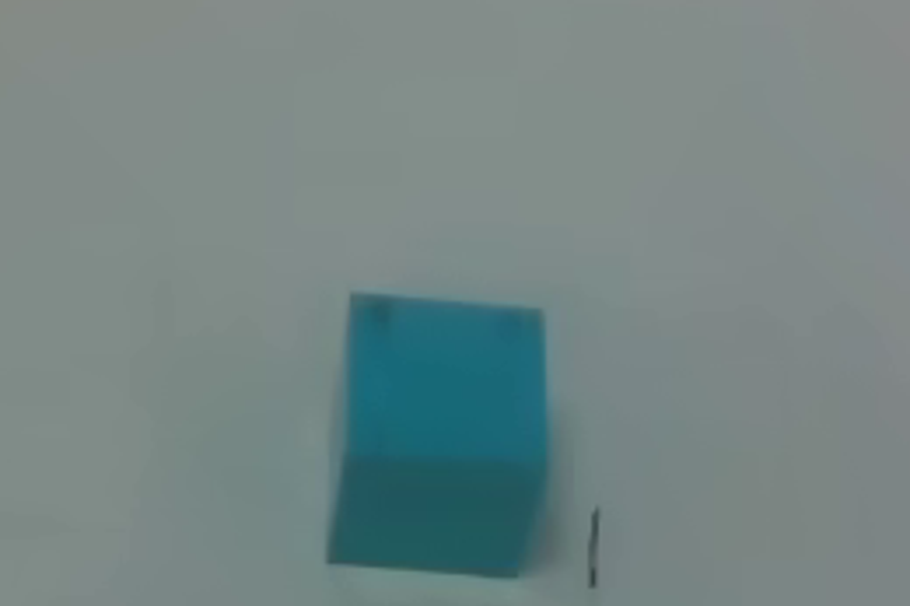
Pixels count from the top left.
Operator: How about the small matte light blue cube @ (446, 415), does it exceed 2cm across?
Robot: Yes.
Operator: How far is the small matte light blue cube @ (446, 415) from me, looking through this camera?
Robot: It's about 41cm away.
